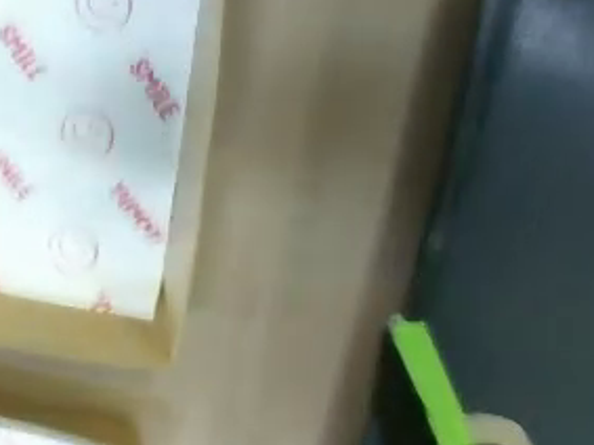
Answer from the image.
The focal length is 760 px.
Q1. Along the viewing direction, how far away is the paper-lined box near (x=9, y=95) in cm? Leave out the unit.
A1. 23.3

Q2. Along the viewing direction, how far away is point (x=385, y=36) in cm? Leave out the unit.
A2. 22.9

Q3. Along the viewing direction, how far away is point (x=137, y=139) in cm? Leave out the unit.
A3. 24.1

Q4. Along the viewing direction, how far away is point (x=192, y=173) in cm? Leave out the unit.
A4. 24.7

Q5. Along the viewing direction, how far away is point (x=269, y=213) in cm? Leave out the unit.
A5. 25.4

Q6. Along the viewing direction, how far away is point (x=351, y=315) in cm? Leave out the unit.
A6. 27.4

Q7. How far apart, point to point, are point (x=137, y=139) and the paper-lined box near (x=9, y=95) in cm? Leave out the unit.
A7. 4.5

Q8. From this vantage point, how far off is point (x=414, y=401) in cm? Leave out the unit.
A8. 12.2

